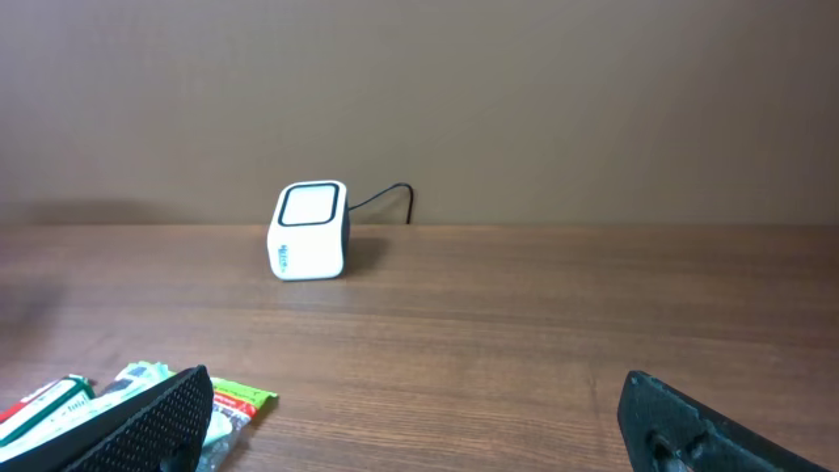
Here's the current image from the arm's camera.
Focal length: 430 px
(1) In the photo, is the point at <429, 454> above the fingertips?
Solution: No
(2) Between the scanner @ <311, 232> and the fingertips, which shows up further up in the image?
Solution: The scanner @ <311, 232>
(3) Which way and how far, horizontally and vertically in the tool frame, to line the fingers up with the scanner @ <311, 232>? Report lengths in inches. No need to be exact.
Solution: Left by 5 inches, down by 5 inches
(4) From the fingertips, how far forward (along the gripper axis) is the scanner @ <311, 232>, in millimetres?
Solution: About 382 millimetres
